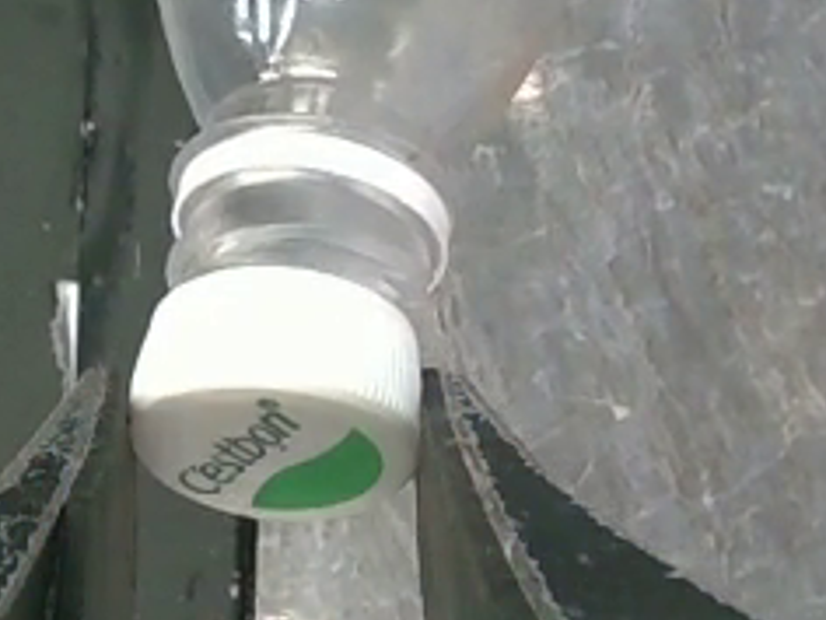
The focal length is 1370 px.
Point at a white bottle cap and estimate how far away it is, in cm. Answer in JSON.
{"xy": [274, 390], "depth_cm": 13.0}
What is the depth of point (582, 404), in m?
0.472
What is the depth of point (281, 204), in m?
0.146
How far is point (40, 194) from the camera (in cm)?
50.0
